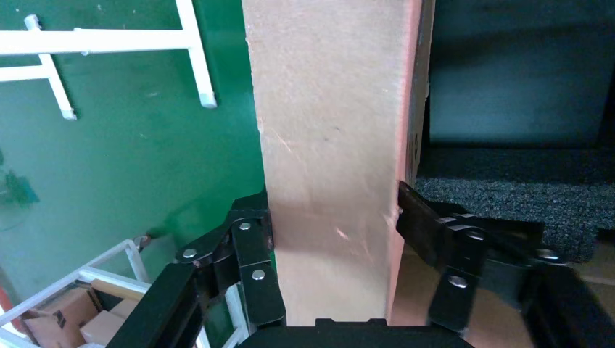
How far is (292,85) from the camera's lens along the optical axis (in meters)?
0.12

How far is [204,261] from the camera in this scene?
0.11 m

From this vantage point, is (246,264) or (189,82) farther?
(189,82)

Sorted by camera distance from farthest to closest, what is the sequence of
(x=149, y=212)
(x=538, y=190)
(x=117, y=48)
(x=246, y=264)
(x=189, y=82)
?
(x=149, y=212), (x=189, y=82), (x=117, y=48), (x=538, y=190), (x=246, y=264)

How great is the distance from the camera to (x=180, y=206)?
174.5cm

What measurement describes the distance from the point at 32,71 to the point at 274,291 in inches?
87.15

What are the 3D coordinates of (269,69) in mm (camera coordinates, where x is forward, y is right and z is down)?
(119, -15, -41)

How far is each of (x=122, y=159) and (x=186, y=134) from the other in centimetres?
55.9

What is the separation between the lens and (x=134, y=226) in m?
2.02

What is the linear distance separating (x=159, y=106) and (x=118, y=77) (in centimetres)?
25.0

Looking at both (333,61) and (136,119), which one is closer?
(333,61)

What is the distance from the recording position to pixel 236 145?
1373 mm

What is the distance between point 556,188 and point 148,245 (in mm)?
2231

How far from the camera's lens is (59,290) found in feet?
4.93

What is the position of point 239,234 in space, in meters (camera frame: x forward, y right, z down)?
(0.118, -0.026, 0.021)

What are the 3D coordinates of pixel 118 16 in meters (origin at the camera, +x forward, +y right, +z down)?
(1.284, -0.780, -0.665)

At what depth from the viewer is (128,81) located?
1.46 metres

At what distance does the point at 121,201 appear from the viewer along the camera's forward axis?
76.51 inches

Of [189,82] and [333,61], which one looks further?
[189,82]

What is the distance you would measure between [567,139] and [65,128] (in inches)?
89.37

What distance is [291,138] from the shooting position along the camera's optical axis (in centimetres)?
12.6

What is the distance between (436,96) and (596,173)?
16.5 cm

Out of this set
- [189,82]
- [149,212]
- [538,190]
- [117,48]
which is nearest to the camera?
[538,190]
